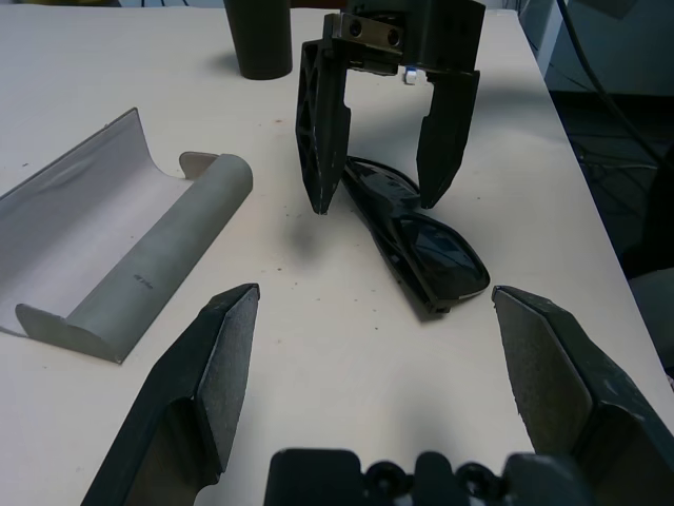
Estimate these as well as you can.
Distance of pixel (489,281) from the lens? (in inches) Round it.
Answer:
It's roughly 8 in from the lens.
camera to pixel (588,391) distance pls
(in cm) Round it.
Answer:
Somewhere near 7 cm.
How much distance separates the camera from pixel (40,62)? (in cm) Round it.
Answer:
Maybe 53 cm.
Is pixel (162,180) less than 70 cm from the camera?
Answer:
Yes
